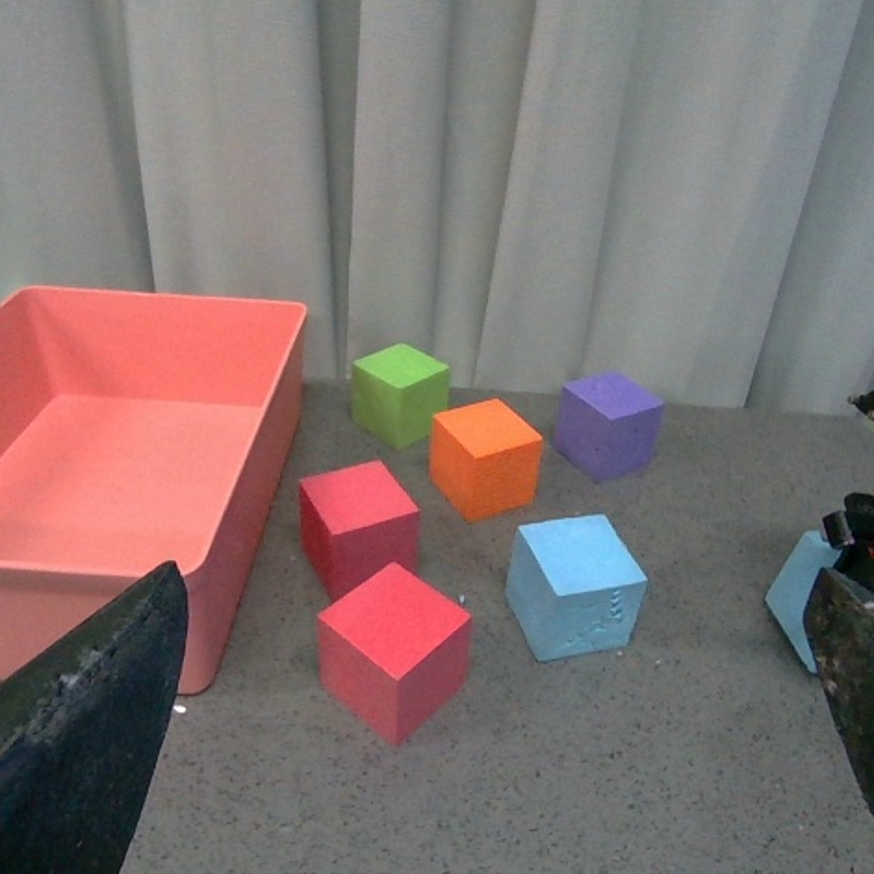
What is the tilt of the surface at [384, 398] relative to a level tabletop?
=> 89 degrees
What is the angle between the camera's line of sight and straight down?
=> 58 degrees
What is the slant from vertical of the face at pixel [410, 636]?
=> 88 degrees
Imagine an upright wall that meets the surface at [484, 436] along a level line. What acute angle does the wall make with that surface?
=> 88 degrees
